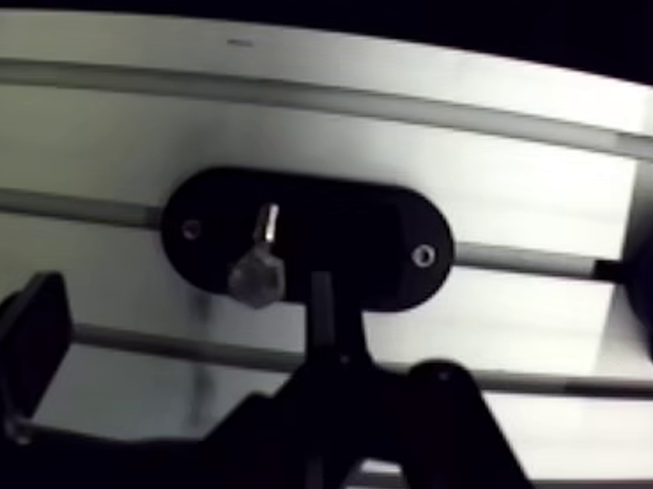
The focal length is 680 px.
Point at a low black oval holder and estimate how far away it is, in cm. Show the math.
Location: (363, 231)
Opposite edges: (161, 223), (453, 256)
Span in pixels = √((453 − 161)² + (256 − 223)²) = 294 px
True span ≈ 10.4 cm
Depth = focal length × true span ÷ span in pixels = 680 × 10.4 ÷ 294 = 24.1 cm
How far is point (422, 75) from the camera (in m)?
0.235
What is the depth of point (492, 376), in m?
0.266
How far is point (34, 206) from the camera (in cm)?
25.2
